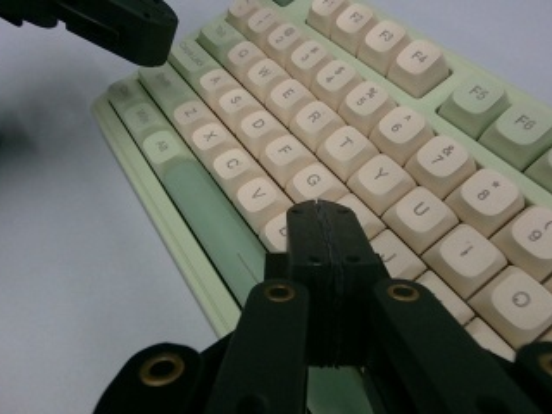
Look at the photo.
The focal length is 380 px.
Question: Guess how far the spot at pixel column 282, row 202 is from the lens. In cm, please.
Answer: Approximately 13.6 cm.

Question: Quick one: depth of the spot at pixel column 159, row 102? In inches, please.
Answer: Approximately 7.1 in.

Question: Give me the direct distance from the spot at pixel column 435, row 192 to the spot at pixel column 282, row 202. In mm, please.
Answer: Approximately 53 mm.

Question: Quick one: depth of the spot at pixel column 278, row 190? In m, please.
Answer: Approximately 0.140 m.

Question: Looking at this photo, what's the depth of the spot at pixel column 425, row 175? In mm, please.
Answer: Approximately 127 mm.

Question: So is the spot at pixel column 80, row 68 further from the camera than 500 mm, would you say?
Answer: Nope.

